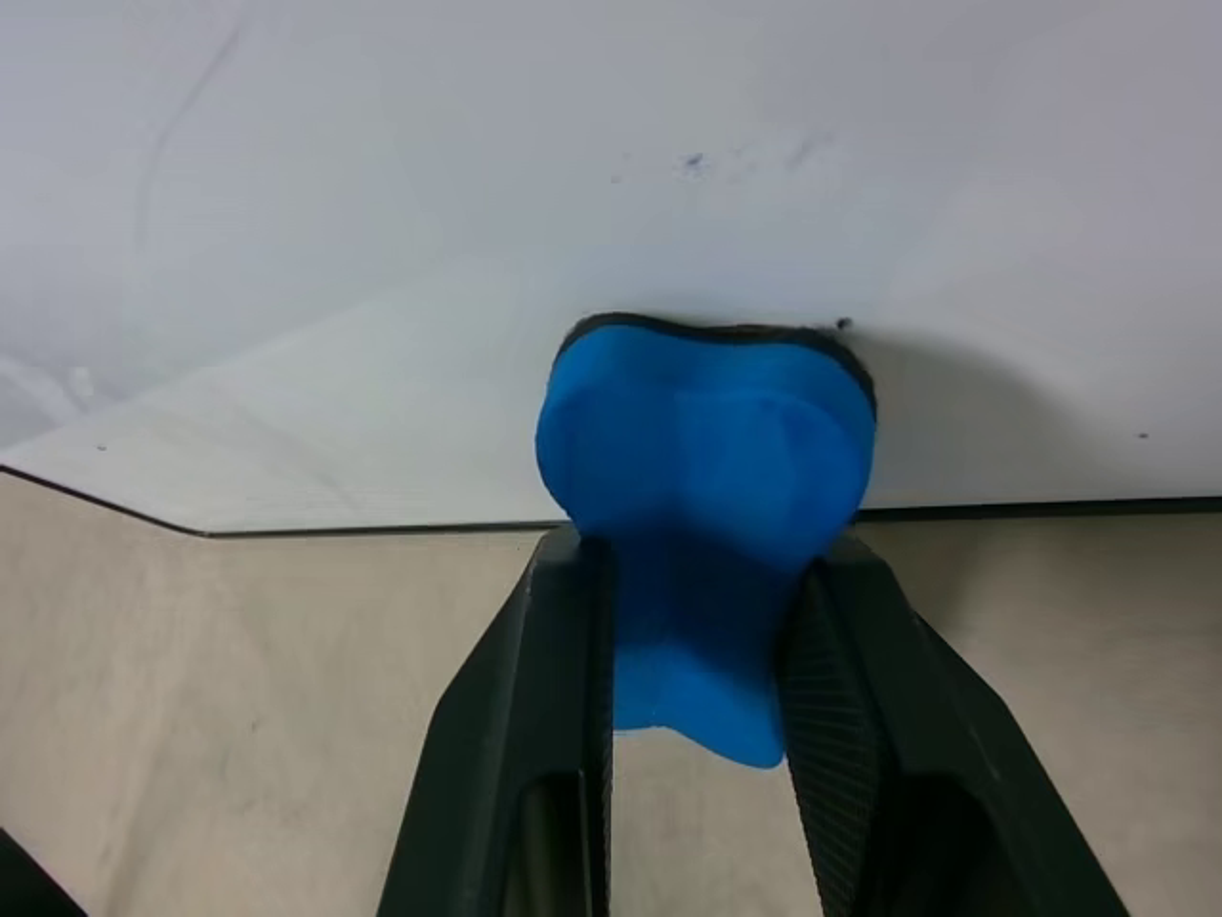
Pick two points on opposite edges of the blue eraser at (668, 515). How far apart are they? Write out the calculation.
Actual span: about 2.9 cm
Opposite edges: (545, 482), (816, 556)
Span in pixels = sqrt((816 - 545)^2 + (556 - 482)^2) = 281 px
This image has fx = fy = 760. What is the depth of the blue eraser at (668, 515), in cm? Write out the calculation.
Depth = focal length * actual span / span in pixels = 760 * 2.9 / 281 = 7.8 cm
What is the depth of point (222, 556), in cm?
21.3
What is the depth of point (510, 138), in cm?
5.9
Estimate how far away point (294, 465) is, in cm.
13.8
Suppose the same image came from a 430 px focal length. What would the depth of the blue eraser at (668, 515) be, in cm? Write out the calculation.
Depth = focal length * actual span / span in pixels = 430 * 2.9 / 281 = 4.4 cm
